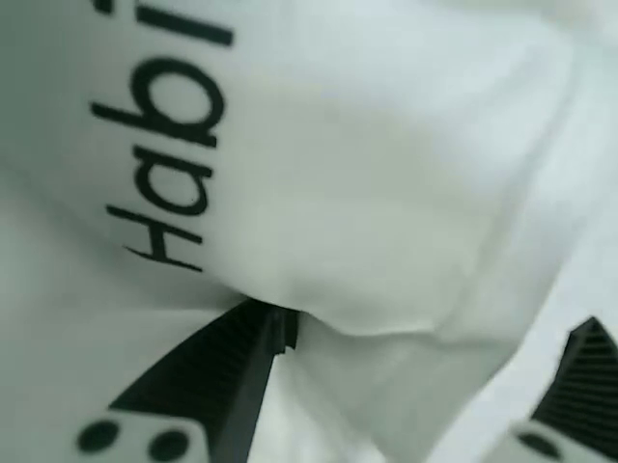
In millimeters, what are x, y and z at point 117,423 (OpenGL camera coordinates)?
(-33, -35, -79)

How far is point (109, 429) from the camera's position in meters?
0.077

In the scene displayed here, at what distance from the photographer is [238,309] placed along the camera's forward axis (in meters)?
0.124

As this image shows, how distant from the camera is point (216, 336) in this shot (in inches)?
4.39

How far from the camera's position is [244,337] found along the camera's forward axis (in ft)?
0.369

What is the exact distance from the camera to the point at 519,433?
79 mm

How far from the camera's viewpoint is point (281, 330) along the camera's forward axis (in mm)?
130

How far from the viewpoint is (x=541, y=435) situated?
78 mm

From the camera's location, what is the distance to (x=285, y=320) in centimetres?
13.2
